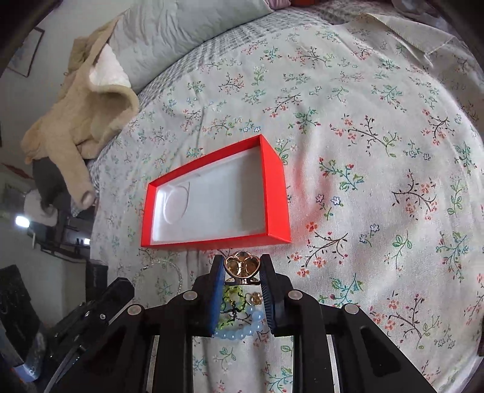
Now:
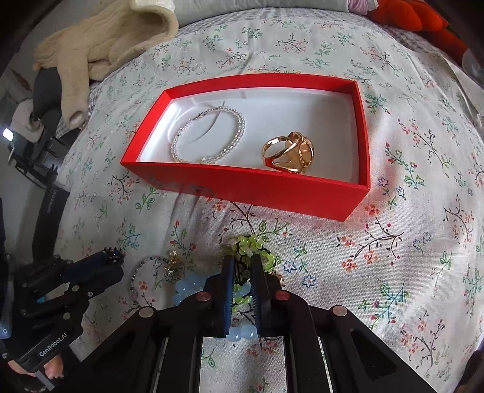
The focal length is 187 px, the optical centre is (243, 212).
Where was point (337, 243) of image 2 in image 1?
[288, 260]
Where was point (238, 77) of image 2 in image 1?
[188, 164]
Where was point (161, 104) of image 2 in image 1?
[151, 194]
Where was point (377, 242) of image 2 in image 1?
[322, 250]
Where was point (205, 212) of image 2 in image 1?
[204, 261]
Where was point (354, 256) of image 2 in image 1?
[305, 265]
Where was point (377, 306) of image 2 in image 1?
[333, 298]
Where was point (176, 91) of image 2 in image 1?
[157, 182]
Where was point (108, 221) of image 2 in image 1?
[146, 281]
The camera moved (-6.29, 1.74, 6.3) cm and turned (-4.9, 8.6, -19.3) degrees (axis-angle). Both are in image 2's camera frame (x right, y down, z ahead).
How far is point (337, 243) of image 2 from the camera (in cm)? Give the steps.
Match in image 1: (288, 260)
Lens distortion: too large to triangulate
Depth ≈ 11.7 cm
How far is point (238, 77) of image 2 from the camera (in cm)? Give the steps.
Match in image 1: (188, 164)
Lens distortion: too large to triangulate
Depth ≈ 12.4 cm
